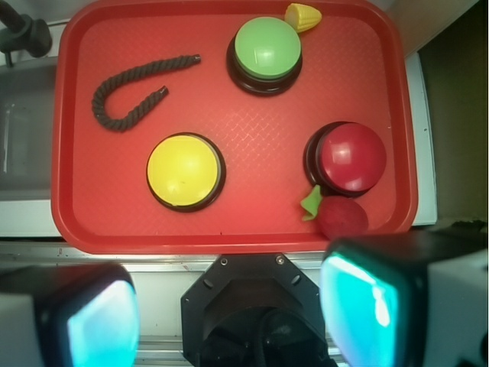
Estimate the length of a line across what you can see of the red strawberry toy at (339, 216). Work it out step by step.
Physical size ≈ 4.9 cm
Endpoints: (317, 221), (364, 211)
Size in the image = √((364 - 317)² + (221 - 211)²) = 48 px
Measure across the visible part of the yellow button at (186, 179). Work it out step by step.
Physical size ≈ 8.0 cm
Endpoints: (186, 133), (186, 211)
Size in the image = 211 - 133 = 78 px
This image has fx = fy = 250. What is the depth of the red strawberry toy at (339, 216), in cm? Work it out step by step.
Depth = focal length · physical size / size in the image = 250 · 4.9 / 48 = 25.5 cm
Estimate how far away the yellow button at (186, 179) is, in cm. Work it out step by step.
Depth = focal length · physical size / size in the image = 250 · 8.0 / 78 = 25.6 cm
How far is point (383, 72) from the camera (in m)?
0.298
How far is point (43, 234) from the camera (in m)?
0.280
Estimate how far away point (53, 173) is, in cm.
27.0
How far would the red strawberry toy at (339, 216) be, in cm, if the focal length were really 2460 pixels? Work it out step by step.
Depth = focal length · physical size / size in the image = 2460 · 4.9 / 48 = 251.1 cm
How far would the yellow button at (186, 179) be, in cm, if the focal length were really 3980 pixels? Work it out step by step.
Depth = focal length · physical size / size in the image = 3980 · 8.0 / 78 = 408.2 cm
